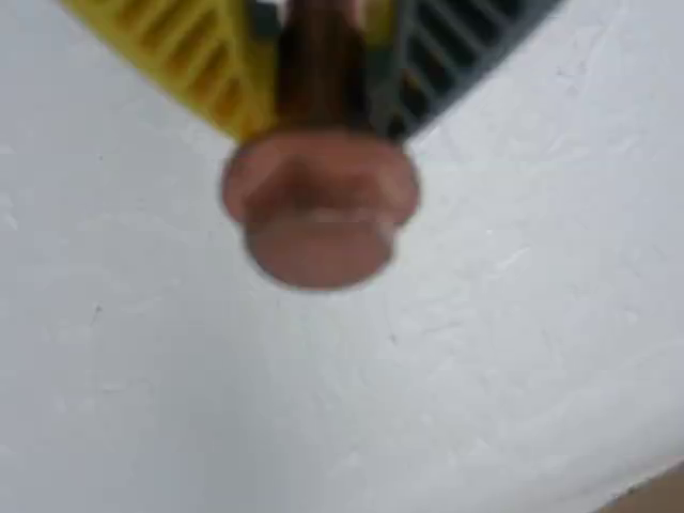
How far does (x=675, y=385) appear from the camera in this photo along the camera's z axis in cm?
24.0

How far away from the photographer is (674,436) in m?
0.235

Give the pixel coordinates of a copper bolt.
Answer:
[319,202]
